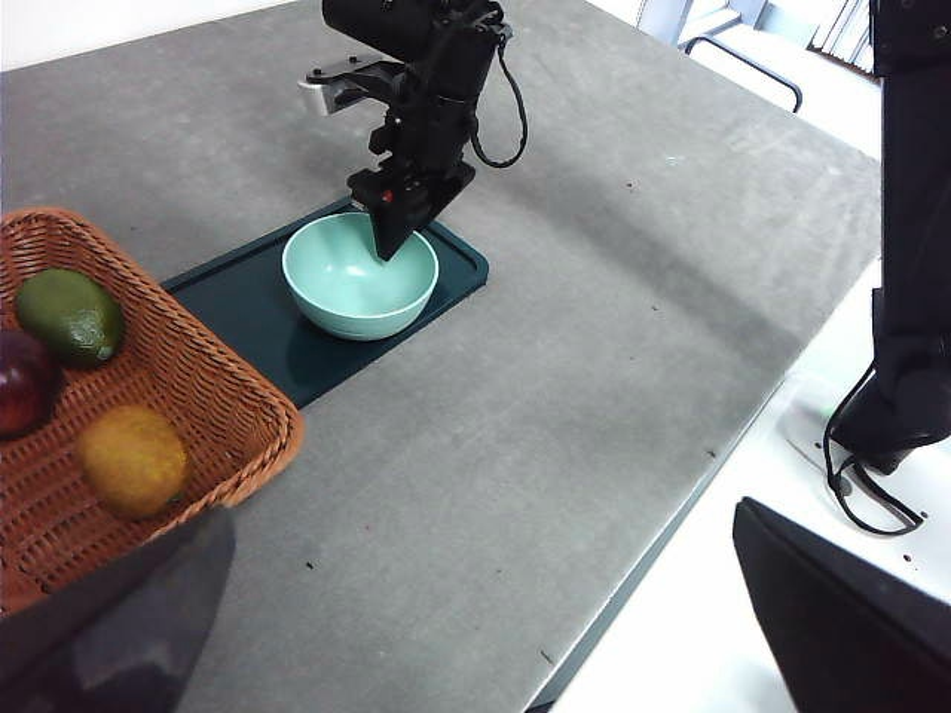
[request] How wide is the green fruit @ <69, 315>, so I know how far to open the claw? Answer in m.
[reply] 0.049 m
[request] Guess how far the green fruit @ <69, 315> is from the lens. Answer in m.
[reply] 0.445 m
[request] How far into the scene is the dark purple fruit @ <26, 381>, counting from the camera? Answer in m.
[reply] 0.412 m
